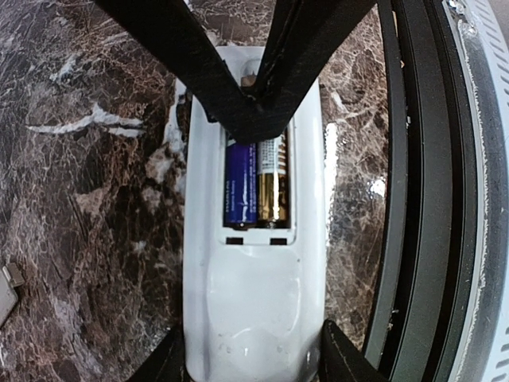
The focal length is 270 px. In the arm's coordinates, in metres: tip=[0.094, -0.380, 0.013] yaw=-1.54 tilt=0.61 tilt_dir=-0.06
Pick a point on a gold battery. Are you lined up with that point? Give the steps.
Gold battery: at (273, 154)
Where the gripper would land if it went straight down: (254, 336)
Gap right in the image ≈ 0.006 m
Gap up in the image ≈ 0.065 m
Image right, in the arm's axes = (cos(yaw), sin(yaw)) = (cos(-1.54), sin(-1.54)) = (0.031, -1.000)
Image up, in the arm's axes = (-sin(yaw), cos(yaw)) = (1.000, 0.031)
Move = gap right × image right + gap up × image up = 0.006 × (0.031, -1.000) + 0.065 × (1.000, 0.031) = (0.065, -0.004) m
New position = tip + move = (0.094, -0.380) + (0.065, -0.004) = (0.159, -0.384) m
Length of the move = √(0.065² + (-0.004)²) = 0.065 m
Lined up (within 0.02 m)? 0.065 ≥ 0.02, so no
